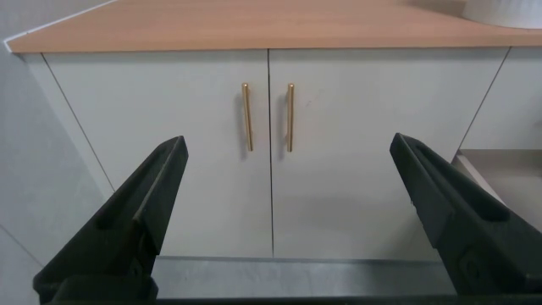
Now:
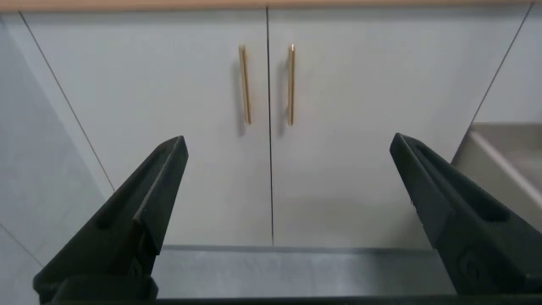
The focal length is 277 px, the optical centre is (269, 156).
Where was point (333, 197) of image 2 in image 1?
[330, 214]
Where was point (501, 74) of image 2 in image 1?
[485, 107]
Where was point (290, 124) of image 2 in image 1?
[289, 150]
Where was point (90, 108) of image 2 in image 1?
[102, 134]
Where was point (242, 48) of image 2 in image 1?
[245, 86]
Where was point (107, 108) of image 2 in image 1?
[118, 134]
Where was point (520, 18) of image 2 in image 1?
[499, 60]
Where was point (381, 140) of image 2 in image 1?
[375, 163]
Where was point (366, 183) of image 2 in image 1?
[361, 201]
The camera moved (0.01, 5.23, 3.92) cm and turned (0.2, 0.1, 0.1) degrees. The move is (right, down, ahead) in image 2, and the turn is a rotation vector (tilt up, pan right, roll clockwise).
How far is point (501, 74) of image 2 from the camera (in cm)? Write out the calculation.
In image 1: (485, 107)
Lens distortion: small
Corrected for the turn = (485, 107) rotated by (-0.2, -0.1, -0.1) degrees = (484, 108)
Parallax in y = 108 - 74 = 34 px
Pixels from centre = 108 - 156 = -48 px
Depth = (focal length * move down - pixels from centre * move ahead) / parallax = (277 * 5.23 - (-48) * 3.92) / 34 = (1448.71 - (-188.16)) / 34 = 1636.87 / 34 = 48.1 cm
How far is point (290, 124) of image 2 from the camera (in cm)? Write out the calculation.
In image 1: (289, 150)
Lens distortion: small
Corrected for the turn = (289, 150) rotated by (-0.2, -0.1, -0.1) degrees = (289, 151)
Parallax in y = 151 - 124 = 27 px
Pixels from centre = 151 - 156 = -5 px
Depth = (focal length * move down - pixels from centre * move ahead) / parallax = (277 * 5.23 - (-5) * 3.92) / 27 = (1448.71 - (-19.6)) / 27 = 1468.31 / 27 = 54.4 cm
